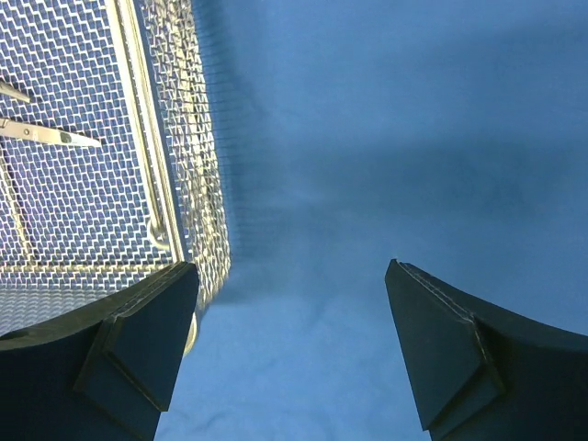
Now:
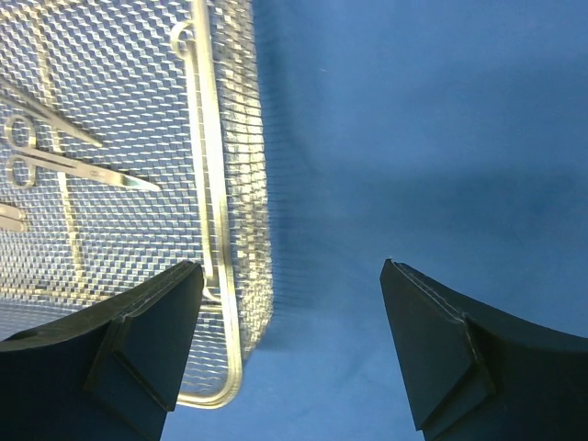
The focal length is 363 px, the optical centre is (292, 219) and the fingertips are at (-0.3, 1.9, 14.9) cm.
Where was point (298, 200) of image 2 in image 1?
[247, 144]
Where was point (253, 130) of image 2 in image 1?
[190, 69]
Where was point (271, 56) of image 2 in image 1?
out of view
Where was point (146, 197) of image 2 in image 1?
[86, 154]
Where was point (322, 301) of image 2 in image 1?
[282, 251]
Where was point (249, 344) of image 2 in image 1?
[205, 296]
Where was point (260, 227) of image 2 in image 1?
[210, 175]
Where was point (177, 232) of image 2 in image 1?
[123, 190]
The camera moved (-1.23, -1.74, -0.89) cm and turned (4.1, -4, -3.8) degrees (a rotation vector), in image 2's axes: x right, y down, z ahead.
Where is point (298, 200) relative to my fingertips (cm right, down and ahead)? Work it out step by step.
In image 1: (247, 144)
Lens distortion: small
Corrected for the turn = (247, 144) rotated by (-4.1, 4, 3.8) degrees = (277, 169)
Parallax in y = 169 − 200 = -31 px
Pixels from centre = 169 − 219 = -50 px
Depth = (focal length × move down − pixels from centre × move ahead) / parallax = (363 × (-1.74) − (-50) × (-0.89)) / (-31) = (-631.62 − 44.5) / (-31) = -676.12 / (-31) = 21.8 cm
Right of the camera = (x − centre x) × depth / focal length = (298 − 292) × 21.8 / 363 = 0.4 cm
Down from the camera = (y − centre y) × depth / focal length = (200 − 219) × 21.8 / 363 = -1.1 cm
Offset = (right, down, depth) − fingertips = (0.4, -1.1, 21.8) − (-0.3, 1.9, 14.9) = (0.7, -3.0, 6.9) cm
Is that point where the fingertips would close? no
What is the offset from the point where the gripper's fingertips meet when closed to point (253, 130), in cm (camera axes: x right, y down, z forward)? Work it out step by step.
In image 1: (190, 69)
Lens distortion: small
Corrected for the turn = (190, 69) rotated by (-4.1, 4, 3.8) degrees = (228, 95)
Parallax in y = 95 − 130 = -35 px
Pixels from centre = 95 − 219 = -124 px
Depth = (focal length × move down − pixels from centre × move ahead) / parallax = (363 × (-1.74) − (-124) × (-0.89)) / (-35) = (-631.62 − 110.36) / (-35) = -741.98 / (-35) = 21.2 cm
Right of the camera = (x − centre x) × depth / focal length = (253 − 292) × 21.2 / 363 = -2.3 cm
Down from the camera = (y − centre y) × depth / focal length = (130 − 219) × 21.2 / 363 = -5.2 cm
Offset = (right, down, depth) − fingertips = (-2.3, -5.2, 21.2) − (-0.3, 1.9, 14.9) = (-2.0, -7.1, 6.3) cm
Is that point where the fingertips would close? no
